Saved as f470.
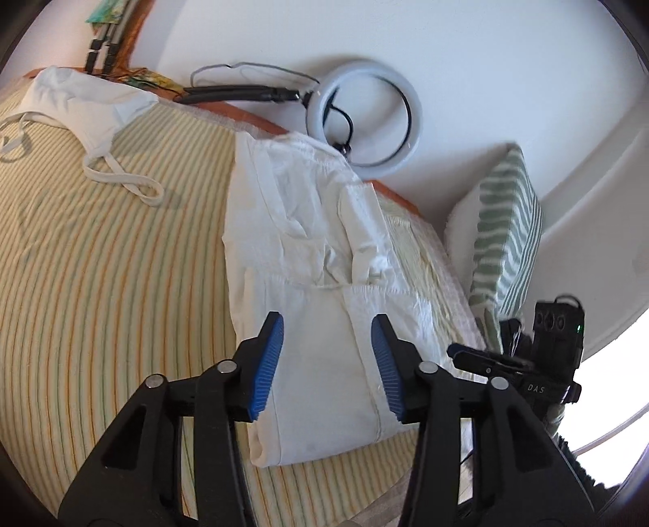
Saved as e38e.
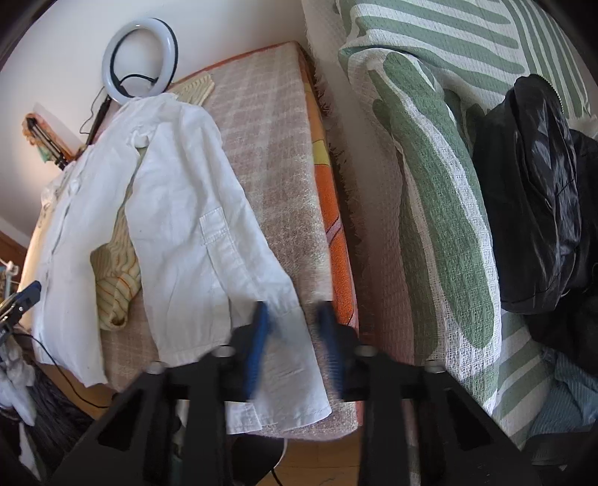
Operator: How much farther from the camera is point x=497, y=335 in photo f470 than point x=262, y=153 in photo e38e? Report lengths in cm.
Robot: 33.0 centimeters
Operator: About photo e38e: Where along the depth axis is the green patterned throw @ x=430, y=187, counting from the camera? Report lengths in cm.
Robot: approximately 11.6 centimeters
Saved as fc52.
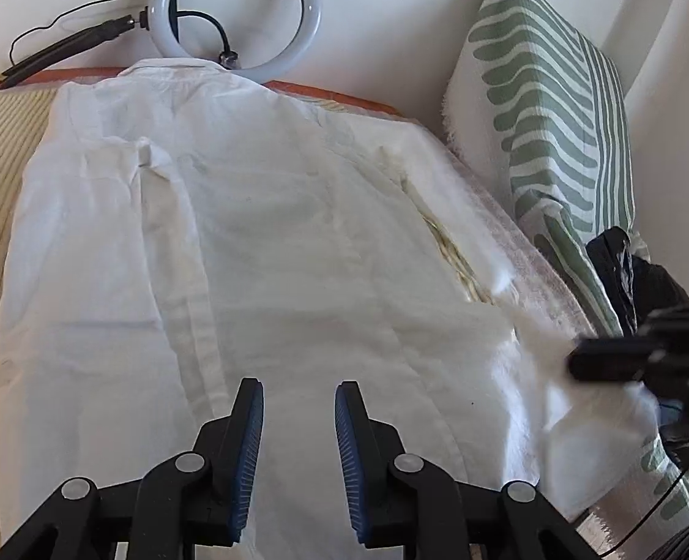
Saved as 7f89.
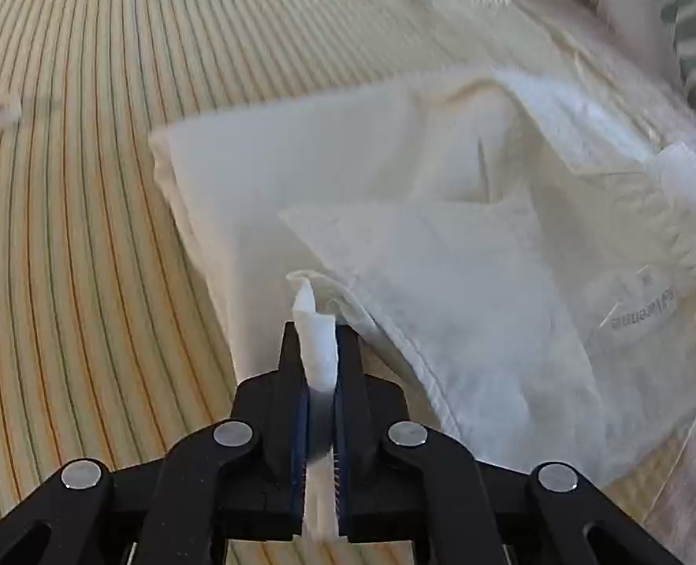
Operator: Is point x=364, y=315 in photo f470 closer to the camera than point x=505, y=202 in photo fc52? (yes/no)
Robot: yes
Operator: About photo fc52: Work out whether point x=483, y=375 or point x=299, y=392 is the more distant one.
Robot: point x=483, y=375
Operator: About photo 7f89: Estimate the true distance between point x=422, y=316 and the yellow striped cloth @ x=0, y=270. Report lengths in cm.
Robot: approximately 16.5 centimeters
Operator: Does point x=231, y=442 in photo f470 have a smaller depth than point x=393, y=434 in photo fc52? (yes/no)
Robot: yes
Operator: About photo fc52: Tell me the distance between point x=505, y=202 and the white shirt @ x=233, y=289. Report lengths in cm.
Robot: approximately 50.8 centimeters
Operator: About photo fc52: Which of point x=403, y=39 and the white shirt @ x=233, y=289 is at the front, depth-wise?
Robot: the white shirt @ x=233, y=289
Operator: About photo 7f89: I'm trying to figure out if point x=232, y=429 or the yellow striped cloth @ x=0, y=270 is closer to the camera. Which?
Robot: point x=232, y=429
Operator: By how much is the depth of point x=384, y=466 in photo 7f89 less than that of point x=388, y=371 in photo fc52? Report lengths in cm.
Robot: 13.9 centimeters
